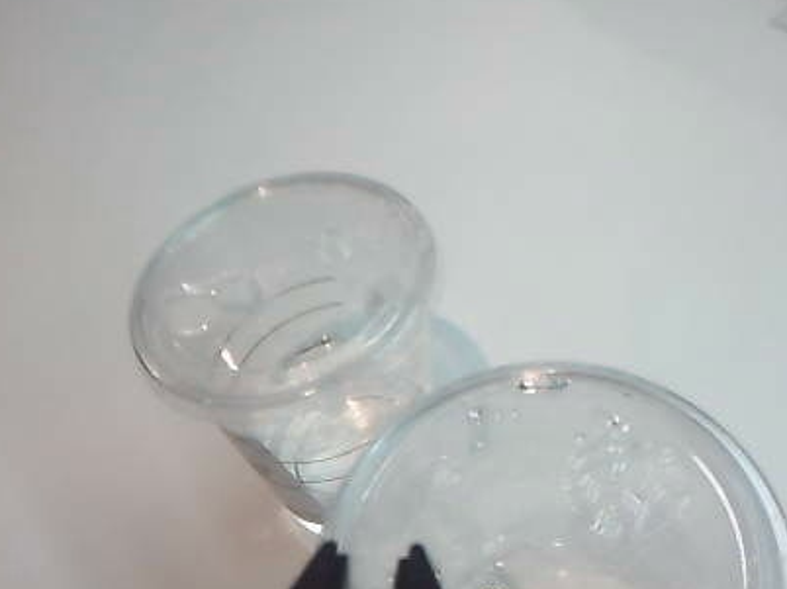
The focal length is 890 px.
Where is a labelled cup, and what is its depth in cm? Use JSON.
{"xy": [278, 314], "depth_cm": 26.5}
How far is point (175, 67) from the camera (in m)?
0.60
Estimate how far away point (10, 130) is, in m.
0.58
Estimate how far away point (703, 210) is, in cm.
43.5
